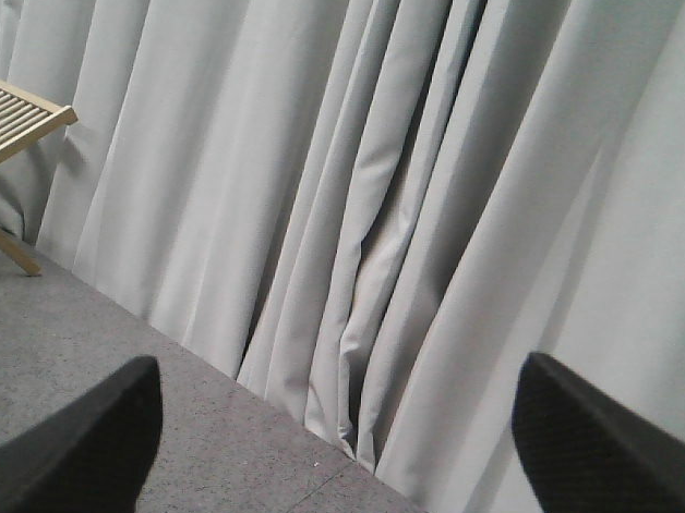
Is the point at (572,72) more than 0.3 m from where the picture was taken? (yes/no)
yes
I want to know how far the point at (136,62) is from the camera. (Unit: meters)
0.794 m
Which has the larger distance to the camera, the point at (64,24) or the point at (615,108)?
the point at (64,24)
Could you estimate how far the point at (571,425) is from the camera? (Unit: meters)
0.094 m
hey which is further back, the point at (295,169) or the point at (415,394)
the point at (295,169)
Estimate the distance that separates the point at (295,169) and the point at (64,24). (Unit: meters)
0.498 m
